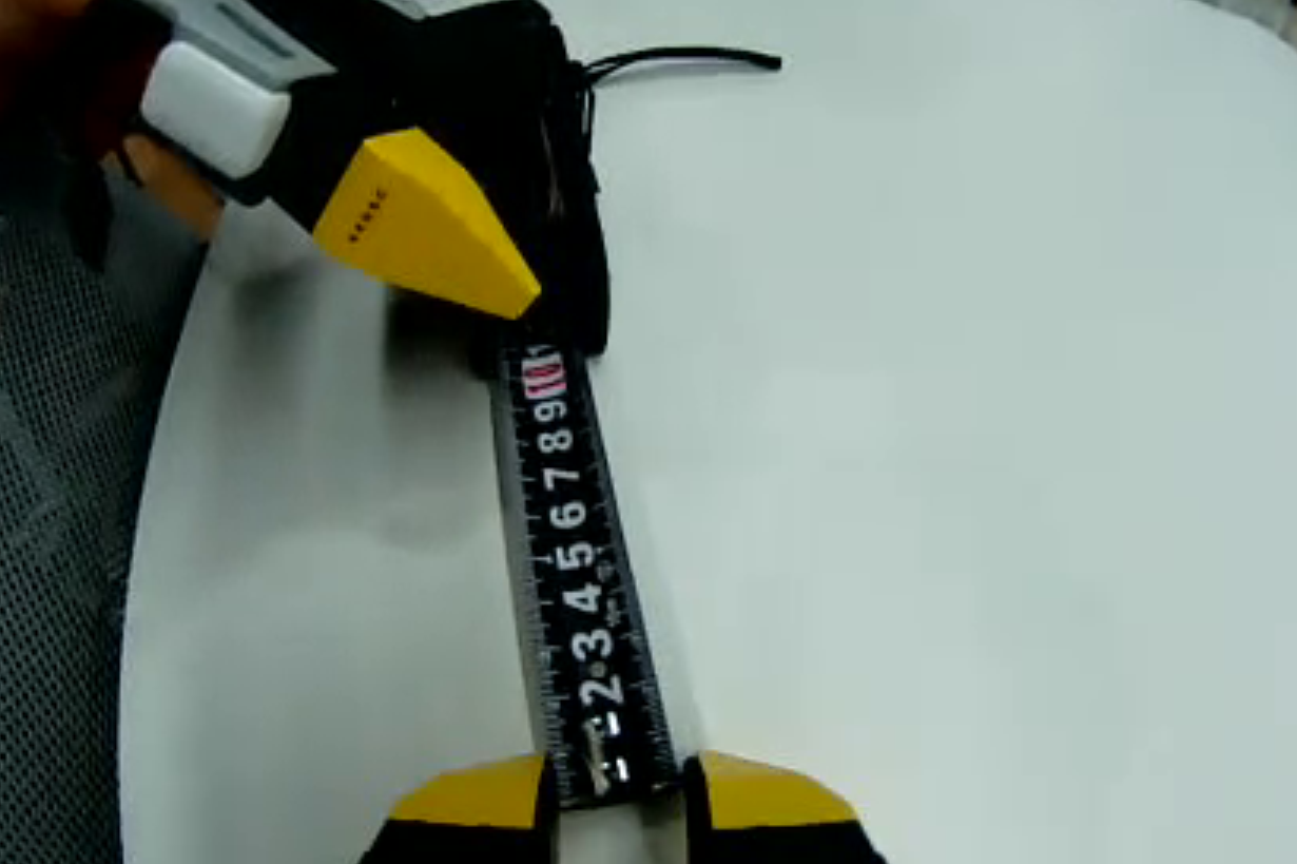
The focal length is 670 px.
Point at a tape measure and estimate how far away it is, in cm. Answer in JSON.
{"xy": [599, 707], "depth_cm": 11.5}
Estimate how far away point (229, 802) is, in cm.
12.3
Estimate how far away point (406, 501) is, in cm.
16.5
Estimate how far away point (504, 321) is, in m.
0.176
